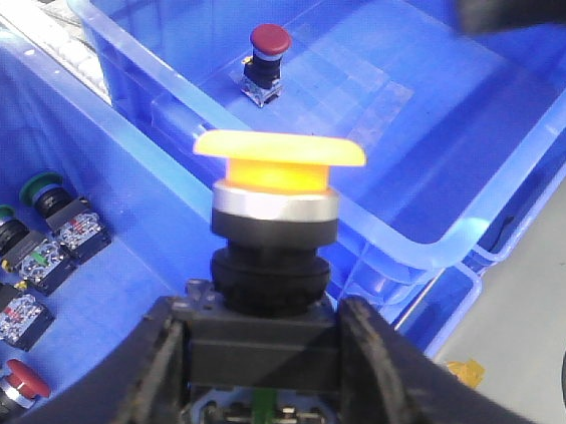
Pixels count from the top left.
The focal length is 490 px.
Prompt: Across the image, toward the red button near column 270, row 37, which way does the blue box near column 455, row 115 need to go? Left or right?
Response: Left

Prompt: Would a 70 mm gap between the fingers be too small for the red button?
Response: No

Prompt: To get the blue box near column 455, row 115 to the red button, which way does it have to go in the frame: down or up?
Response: Up

